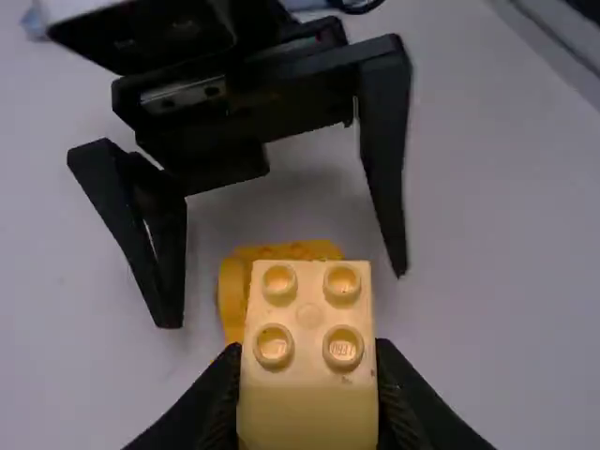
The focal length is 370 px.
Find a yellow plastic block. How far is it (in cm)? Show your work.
Position in the image: (309, 367)
Opposite edges: (242, 355), (375, 355)
Span in pixels = 375 − 242 = 133 px
Actual span ≈ 3.1 cm
Distance = focal length × actual span / span in pixels = 370 × 3.1 / 133 = 8.6 cm
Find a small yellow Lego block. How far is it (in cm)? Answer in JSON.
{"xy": [234, 274], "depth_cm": 16.3}
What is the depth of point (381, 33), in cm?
36.0
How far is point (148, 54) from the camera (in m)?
0.117
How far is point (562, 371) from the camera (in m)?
0.156
